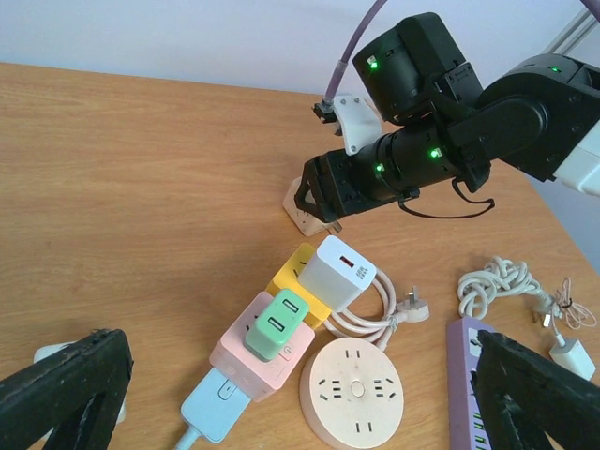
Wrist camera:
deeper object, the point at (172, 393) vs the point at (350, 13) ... the point at (350, 13)
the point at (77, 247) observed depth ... 37 cm
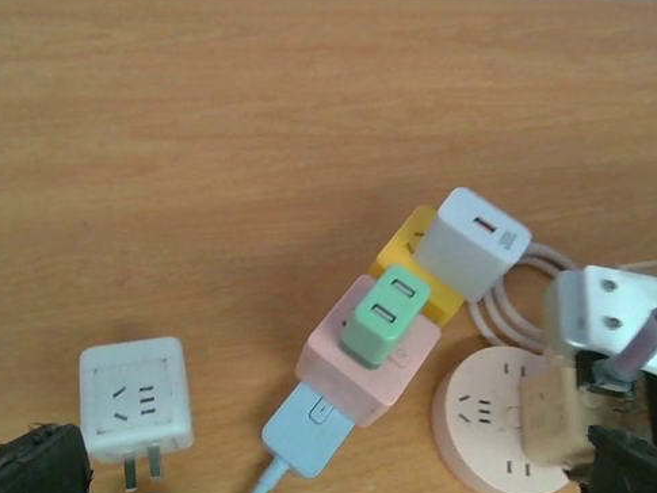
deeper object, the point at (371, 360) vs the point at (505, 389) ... the point at (505, 389)
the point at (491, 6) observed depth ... 63 cm
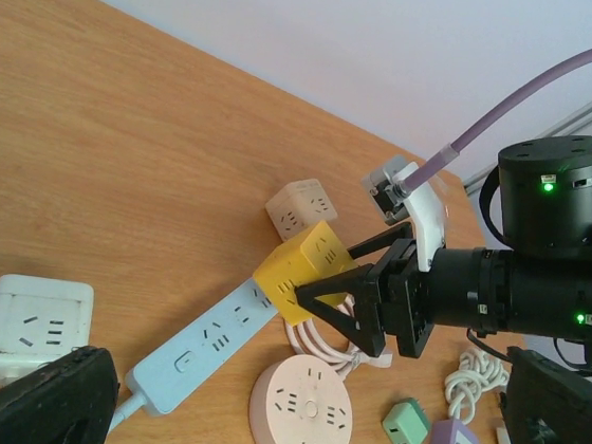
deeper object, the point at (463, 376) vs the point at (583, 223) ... the point at (463, 376)
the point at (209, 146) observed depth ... 50 cm
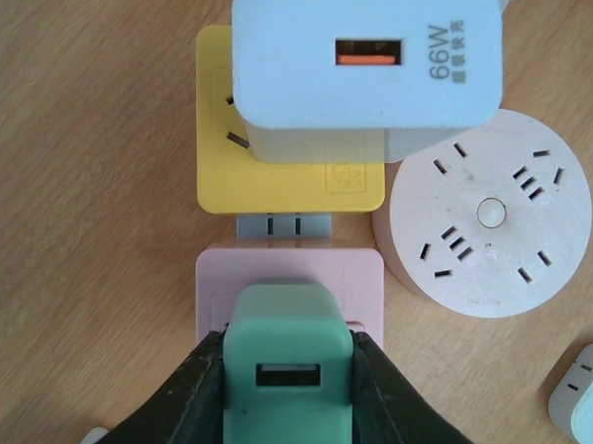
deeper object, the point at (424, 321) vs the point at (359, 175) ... the point at (424, 321)
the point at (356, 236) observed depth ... 21 cm
